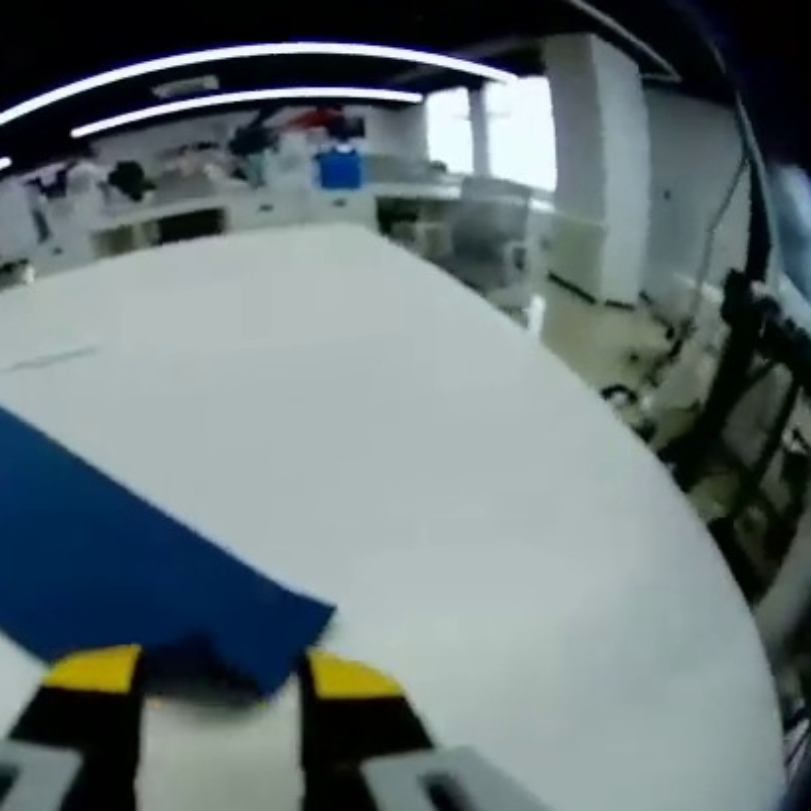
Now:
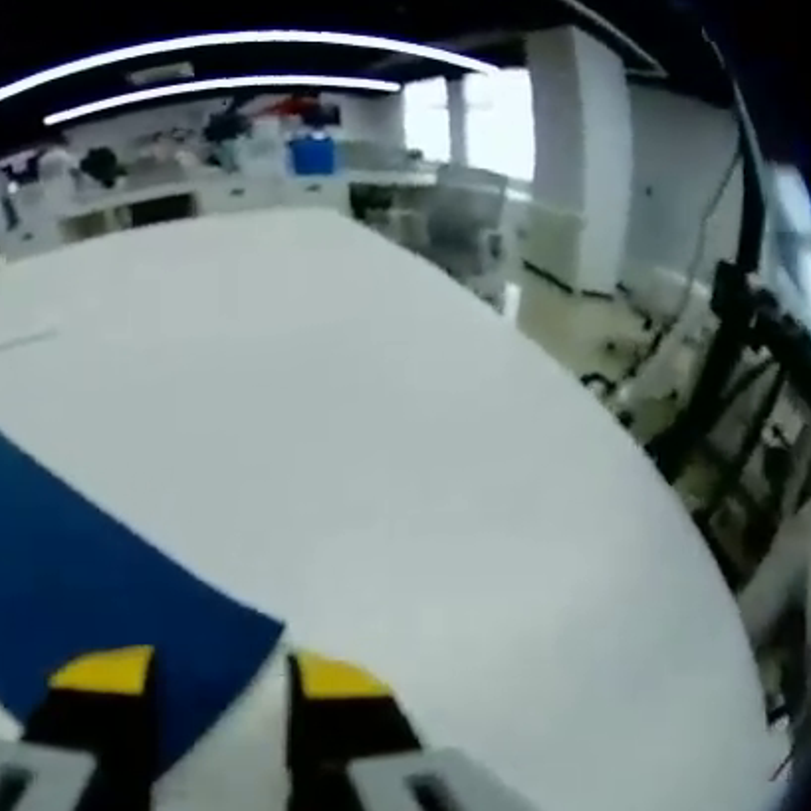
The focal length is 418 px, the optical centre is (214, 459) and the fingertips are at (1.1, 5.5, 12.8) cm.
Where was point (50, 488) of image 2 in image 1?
[109, 490]
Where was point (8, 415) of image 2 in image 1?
[59, 423]
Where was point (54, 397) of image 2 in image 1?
[105, 406]
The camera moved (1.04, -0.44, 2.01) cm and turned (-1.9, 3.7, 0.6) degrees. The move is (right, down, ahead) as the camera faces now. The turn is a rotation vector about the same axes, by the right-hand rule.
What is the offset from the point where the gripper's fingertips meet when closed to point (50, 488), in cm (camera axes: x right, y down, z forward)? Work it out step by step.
Match in image 1: (109, 490)
Lens distortion: too large to triangulate
Depth by eye ≈ 21.4 cm
Right of the camera ≈ -8.9 cm
Down from the camera ≈ 1.6 cm
Offset = (right, down, depth) - fingertips = (-8.9, 1.6, 21.4) - (1.1, 5.5, 12.8) = (-10.0, -3.9, 8.6) cm
If I closed now, would that point be between the fingertips? no
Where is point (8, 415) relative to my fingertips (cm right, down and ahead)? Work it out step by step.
Match in image 1: (59, 423)
Lens distortion: too large to triangulate
Depth by eye ≈ 28.8 cm
Right of the camera ≈ -15.6 cm
Down from the camera ≈ -3.3 cm
Offset = (right, down, depth) - fingertips = (-15.6, -3.3, 28.8) - (1.1, 5.5, 12.8) = (-16.7, -8.8, 16.0) cm
If I closed now, would that point be between the fingertips? no
